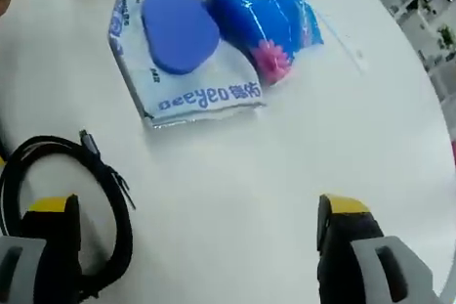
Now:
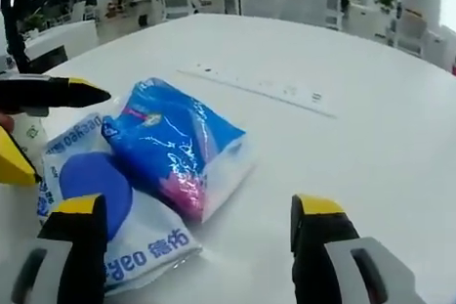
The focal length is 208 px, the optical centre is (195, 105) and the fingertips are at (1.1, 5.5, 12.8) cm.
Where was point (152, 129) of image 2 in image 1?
[259, 0]
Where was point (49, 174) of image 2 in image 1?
out of view
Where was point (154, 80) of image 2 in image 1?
out of view
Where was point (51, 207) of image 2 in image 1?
[125, 29]
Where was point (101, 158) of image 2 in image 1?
[194, 2]
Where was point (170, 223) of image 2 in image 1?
[248, 76]
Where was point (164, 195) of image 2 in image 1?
[251, 53]
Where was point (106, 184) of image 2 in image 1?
[197, 24]
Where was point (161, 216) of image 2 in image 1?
[242, 67]
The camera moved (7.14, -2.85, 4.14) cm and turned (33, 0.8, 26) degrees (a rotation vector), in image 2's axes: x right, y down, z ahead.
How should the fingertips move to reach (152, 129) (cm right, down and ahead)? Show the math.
Same point in image 1: (259, 0)
Lens distortion: large, but it mostly cancels out here
Without the rotation = (259, 0) rotated by (-33, -0.8, -26) degrees = (227, 110)
Disparity in x = 227 - 152 = 75 px
Pixels from centre = 227 - 195 = 32 px
Depth = (focal length * move right - pixels from centre * move ahead) / disparity = (208 * 7.14 - 32 * 4.14) / 75 = (1485.12 - 132.48) / 75 = 1352.64 / 75 = 18.0 cm
Right of the camera = (x - centre x) * depth / focal length = (152 - 195) * 18.0 / 208 = -3.7 cm
Down from the camera = (y - centre y) * depth / focal length = (129 - 105) * 18.0 / 208 = 2.1 cm
Offset = (right, down, depth) - fingertips = (-3.7, 2.1, 18.0) - (1.1, 5.5, 12.8) = (-4.8, -3.4, 5.2) cm
Between the fingers? no
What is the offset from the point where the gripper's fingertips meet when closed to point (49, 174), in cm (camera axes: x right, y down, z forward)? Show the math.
Same point in image 1: out of view, so can't triangulate
Depth ~ 17.8 cm
Right of the camera ~ -16.2 cm
Down from the camera ~ 7.6 cm
Offset = (right, down, depth) - fingertips = (-16.2, 7.6, 17.8) - (1.1, 5.5, 12.8) = (-17.3, 2.1, 5.0) cm
Between the fingers? no
